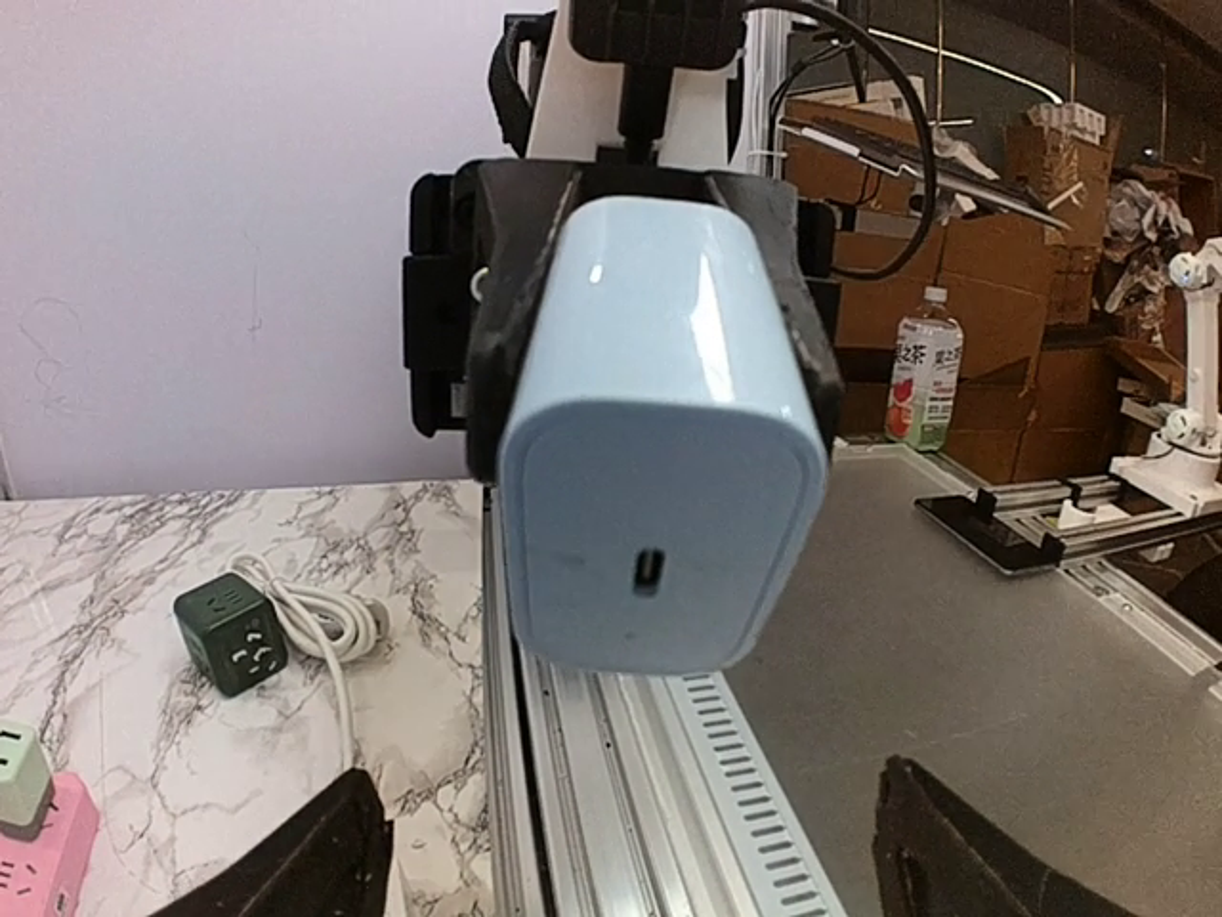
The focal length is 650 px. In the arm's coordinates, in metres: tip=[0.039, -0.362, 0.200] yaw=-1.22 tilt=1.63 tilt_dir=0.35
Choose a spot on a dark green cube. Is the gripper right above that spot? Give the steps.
Dark green cube: at (226, 619)
Where the gripper would land: (629, 807)
Gap right in the picture ≈ -0.246 m
Gap up in the picture ≈ 0.219 m
Picture right, in the arm's axes = (cos(yaw), sin(yaw)) = (cos(-1.22), sin(-1.22)) = (0.344, -0.939)
Picture up, in the arm's axes = (-sin(yaw), cos(yaw)) = (0.939, 0.344)
Move = gap right × picture right + gap up × picture up = -0.246 × (0.344, -0.939) + 0.219 × (0.939, 0.344) = (0.121, 0.306) m
Target = tip + move = (0.039, -0.362) + (0.121, 0.306) = (0.160, -0.056) m
Distance to move = √(0.121² + 0.306²) = 0.329 m
Lined up (within 0.02 m)? 0.329 ≥ 0.02, so no
